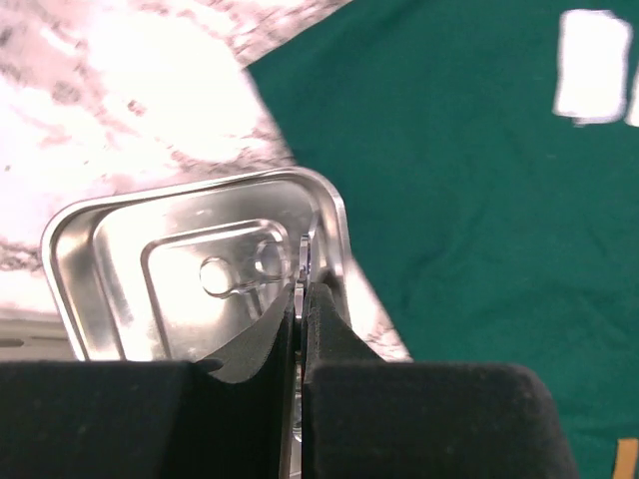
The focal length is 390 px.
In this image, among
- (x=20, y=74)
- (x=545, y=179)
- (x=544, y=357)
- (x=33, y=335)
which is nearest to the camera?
(x=20, y=74)

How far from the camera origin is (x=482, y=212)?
27.9 centimetres

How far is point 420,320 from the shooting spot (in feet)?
0.939

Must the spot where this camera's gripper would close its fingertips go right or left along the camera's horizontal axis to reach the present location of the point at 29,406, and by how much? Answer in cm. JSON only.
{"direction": "left", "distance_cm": 1.6}

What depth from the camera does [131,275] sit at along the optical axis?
0.246 metres

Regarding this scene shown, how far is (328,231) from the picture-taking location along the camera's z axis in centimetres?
24.3

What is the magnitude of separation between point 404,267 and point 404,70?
130 mm

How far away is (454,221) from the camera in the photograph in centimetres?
27.5

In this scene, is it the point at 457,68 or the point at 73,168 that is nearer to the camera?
the point at 73,168

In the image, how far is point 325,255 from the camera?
0.252m

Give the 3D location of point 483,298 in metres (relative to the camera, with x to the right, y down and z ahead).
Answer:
(0.121, 0.041, 0.294)

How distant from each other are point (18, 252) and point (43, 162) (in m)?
0.057

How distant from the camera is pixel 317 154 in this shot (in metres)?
0.247

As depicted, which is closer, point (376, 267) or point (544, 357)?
point (376, 267)

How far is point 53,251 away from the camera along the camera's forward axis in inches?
7.99

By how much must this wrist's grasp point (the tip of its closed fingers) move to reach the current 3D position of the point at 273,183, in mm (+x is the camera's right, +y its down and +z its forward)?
(-25, -58, 102)

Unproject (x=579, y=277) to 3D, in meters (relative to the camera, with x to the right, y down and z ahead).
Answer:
(0.202, 0.026, 0.306)

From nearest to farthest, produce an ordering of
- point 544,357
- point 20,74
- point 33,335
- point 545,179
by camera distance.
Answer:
point 20,74 → point 33,335 → point 545,179 → point 544,357

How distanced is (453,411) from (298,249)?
0.234m

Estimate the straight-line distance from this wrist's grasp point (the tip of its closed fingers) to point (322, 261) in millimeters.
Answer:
107

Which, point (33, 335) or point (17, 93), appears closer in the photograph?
point (17, 93)

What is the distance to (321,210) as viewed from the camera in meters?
0.250

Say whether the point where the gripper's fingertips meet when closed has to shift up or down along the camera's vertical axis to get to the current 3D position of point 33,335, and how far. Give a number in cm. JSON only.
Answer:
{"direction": "down", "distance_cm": 3.9}

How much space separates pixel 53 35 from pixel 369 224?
0.702 ft

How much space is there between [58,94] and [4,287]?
4.77 inches

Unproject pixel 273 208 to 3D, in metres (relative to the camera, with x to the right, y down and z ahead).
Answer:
(-0.033, -0.024, 0.254)

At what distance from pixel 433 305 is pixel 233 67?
20.9cm
